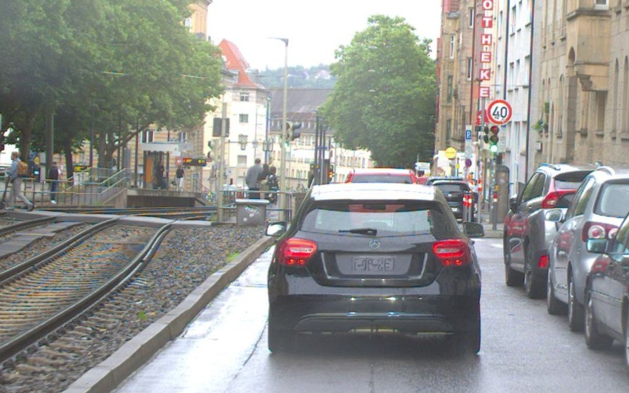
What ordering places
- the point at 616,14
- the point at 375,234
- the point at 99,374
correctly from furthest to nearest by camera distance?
the point at 616,14 → the point at 375,234 → the point at 99,374

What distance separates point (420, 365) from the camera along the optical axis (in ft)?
56.0

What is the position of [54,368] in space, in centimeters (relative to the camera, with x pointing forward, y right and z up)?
(1601, -190, -125)

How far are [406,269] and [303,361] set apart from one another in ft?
3.64

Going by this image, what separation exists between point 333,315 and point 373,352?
1255 mm

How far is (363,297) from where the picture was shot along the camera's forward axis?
1708cm

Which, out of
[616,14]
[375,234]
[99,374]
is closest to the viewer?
[99,374]

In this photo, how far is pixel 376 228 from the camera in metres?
17.3

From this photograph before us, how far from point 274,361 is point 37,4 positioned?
57.7 meters

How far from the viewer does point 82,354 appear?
57.0ft

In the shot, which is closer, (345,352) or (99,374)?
(99,374)

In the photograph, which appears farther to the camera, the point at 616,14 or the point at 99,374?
the point at 616,14

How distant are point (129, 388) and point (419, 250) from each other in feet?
11.0

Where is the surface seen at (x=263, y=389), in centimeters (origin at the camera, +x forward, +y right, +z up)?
(1517, -36, -134)

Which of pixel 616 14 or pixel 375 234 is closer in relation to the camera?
pixel 375 234

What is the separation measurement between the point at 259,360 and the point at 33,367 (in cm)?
220

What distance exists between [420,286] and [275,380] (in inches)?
73.0

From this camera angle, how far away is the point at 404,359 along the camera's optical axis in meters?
17.4

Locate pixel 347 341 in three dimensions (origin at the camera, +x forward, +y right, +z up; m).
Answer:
(17.48, 0.27, -1.16)

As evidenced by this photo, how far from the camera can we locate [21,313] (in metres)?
23.2

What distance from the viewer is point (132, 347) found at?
17739 millimetres

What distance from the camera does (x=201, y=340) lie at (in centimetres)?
1943

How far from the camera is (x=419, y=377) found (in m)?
16.9
